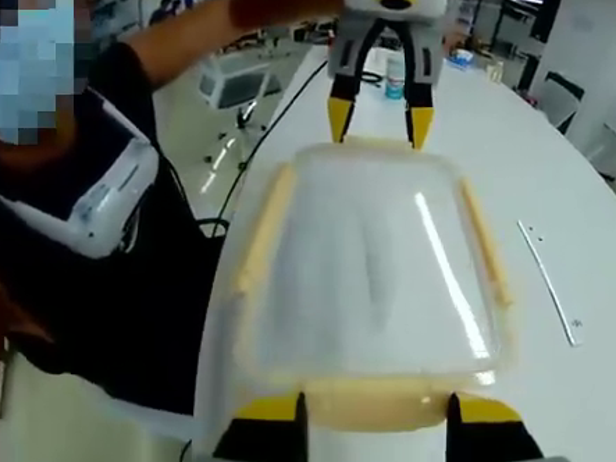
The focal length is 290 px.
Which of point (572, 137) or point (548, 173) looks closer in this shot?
point (548, 173)

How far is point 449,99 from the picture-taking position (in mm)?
1001

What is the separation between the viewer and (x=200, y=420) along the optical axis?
29.6cm

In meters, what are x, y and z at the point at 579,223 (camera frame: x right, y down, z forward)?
(0.670, -0.046, 0.504)

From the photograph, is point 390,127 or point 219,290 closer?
point 219,290

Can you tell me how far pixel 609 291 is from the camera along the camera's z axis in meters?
0.359

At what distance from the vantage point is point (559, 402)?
9.73 inches

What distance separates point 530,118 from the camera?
3.193 ft

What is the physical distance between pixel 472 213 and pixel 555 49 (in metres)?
3.638

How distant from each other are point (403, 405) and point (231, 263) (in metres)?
0.397

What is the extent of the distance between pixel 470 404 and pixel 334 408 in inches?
2.33

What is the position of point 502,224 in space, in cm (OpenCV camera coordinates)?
(39.0, -2.3, 50.1)

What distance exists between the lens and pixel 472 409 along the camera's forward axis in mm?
74

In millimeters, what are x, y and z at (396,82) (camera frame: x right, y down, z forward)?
(274, -519, 884)

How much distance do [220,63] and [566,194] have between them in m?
1.875

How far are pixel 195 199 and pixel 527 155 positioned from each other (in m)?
1.778

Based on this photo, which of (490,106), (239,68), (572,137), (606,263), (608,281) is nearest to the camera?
(608,281)

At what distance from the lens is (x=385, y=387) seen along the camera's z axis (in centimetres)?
11.0

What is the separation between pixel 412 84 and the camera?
0.724ft

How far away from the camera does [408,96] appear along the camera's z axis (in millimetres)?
228

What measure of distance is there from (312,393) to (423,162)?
0.211m

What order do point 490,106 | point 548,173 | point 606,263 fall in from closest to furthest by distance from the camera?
point 606,263 → point 548,173 → point 490,106

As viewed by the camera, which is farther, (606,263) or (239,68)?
(239,68)
